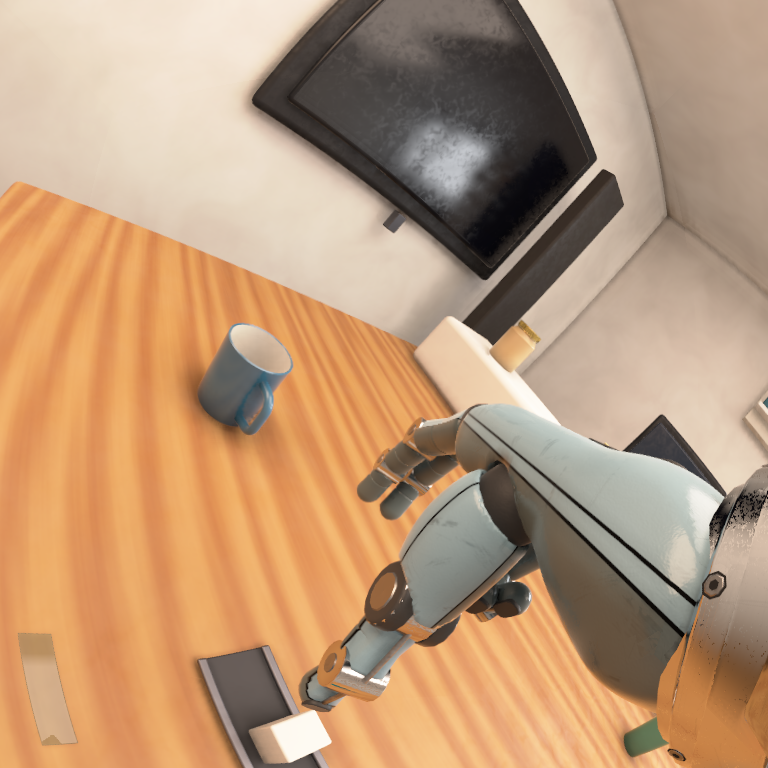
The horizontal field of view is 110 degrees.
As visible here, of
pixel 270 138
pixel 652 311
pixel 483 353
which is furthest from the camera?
pixel 652 311

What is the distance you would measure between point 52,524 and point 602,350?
3216 mm

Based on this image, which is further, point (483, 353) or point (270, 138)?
point (270, 138)

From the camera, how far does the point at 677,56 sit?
3.413ft

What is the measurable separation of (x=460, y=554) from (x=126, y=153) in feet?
4.429

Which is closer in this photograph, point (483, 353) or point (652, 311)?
point (483, 353)

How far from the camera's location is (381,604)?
0.352 ft

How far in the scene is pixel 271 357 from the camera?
0.481 meters

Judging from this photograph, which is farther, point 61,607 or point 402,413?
point 402,413

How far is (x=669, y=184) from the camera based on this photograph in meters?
2.112

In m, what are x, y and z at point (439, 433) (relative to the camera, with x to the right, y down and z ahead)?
(0.025, 0.022, 0.175)

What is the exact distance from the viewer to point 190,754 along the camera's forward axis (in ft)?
0.530

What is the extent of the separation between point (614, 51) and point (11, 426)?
244.0 centimetres

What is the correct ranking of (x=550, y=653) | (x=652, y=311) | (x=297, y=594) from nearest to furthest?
(x=297, y=594) < (x=550, y=653) < (x=652, y=311)

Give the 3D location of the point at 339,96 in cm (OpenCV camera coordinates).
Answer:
(-13.7, -88.6, 100.7)

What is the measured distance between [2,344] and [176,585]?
294 millimetres

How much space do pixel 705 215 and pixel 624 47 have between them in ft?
4.570

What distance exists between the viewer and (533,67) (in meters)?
1.143

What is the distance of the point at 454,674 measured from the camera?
0.369 metres

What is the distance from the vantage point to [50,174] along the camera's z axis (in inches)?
31.12

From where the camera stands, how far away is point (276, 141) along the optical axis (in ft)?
3.650

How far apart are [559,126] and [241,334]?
1.737 m

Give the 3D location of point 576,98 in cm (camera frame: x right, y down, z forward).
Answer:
(92.1, -136.7, 141.6)
